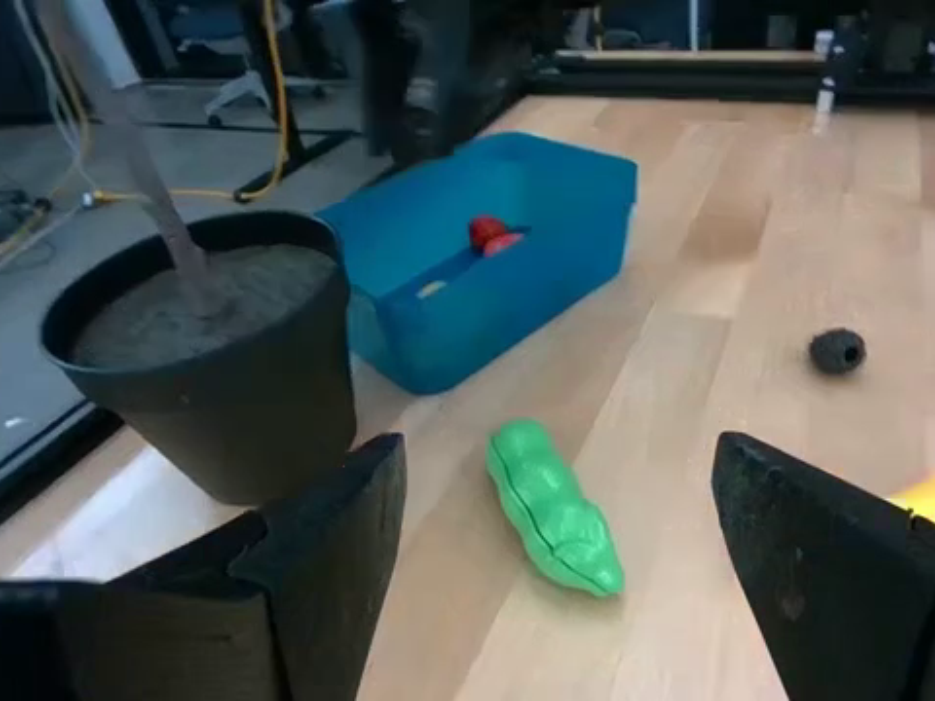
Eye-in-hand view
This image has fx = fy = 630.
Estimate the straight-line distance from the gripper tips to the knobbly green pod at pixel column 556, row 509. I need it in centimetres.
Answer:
12.9 cm.
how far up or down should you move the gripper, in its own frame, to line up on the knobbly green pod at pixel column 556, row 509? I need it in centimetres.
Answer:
Down 7.7 cm.
